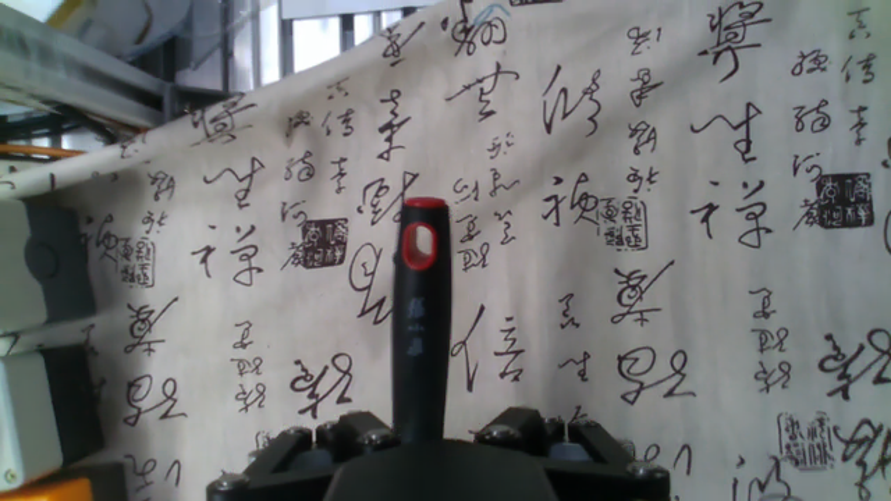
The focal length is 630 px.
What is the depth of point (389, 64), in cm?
37.8
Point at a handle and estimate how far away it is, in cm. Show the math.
Position in the image: (422, 284)
Edge pixels: (393, 320), (450, 320)
Apparent size = 450 − 393 = 57 px
Actual size ≈ 2.4 cm
Distance = focal length × actual size ÷ apparent size = 630 × 2.4 ÷ 57 = 26.5 cm
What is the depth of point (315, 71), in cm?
37.1
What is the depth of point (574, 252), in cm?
37.5
